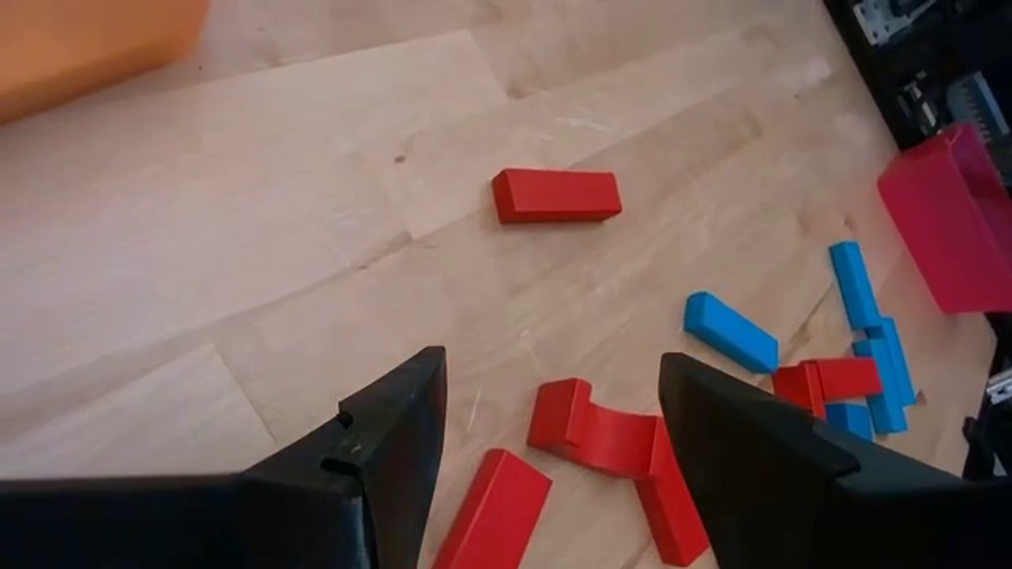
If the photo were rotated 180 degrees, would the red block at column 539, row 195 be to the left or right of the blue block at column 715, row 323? right
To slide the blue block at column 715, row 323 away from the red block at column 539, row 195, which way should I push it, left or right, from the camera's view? right
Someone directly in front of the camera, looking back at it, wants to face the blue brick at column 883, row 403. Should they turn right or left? left
